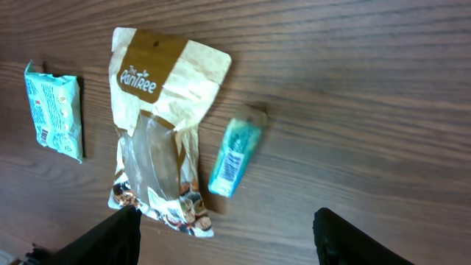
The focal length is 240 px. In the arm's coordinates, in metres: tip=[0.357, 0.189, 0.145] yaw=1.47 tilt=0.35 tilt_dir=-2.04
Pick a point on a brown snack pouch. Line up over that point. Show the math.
Brown snack pouch: pixel (169, 71)
Spot straight below the gripper: (284, 122)
Offset right in the image ≈ -0.096 m
Offset up in the image ≈ 0.049 m
Image right, in the arm's axes = (cos(yaw), sin(yaw)) = (cos(1.47), sin(1.47)) = (0.101, 0.995)
Image up, in the arm's axes = (-sin(yaw), cos(yaw)) = (-0.995, 0.101)
Move = offset right * image right + offset up * image up = -0.096 * (0.101, 0.995) + 0.049 * (-0.995, 0.101) = (-0.058, -0.091) m
New position = tip + move = (0.357, 0.189) + (-0.058, -0.091) = (0.299, 0.098) m
Distance to move = sqrt((-0.058)^2 + (-0.091)^2) = 0.108 m
Already lined up (within 0.02 m)? 0.108 >= 0.02, so no
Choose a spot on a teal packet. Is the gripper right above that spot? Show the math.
Teal packet: pixel (243, 135)
Spot straight below the gripper: (284, 122)
Offset right in the image ≈ -0.026 m
Offset up in the image ≈ 0.000 m
Image right, in the arm's axes = (cos(yaw), sin(yaw)) = (cos(1.47), sin(1.47)) = (0.101, 0.995)
Image up, in the arm's axes = (-sin(yaw), cos(yaw)) = (-0.995, 0.101)
Move = offset right * image right + offset up * image up = -0.026 * (0.101, 0.995) + 0.000 * (-0.995, 0.101) = (-0.003, -0.026) m
New position = tip + move = (0.357, 0.189) + (-0.003, -0.026) = (0.354, 0.163) m
Distance to move = sqrt((-0.003)^2 + (-0.026)^2) = 0.026 m
Lined up (within 0.02 m)? 0.026 >= 0.02, so no
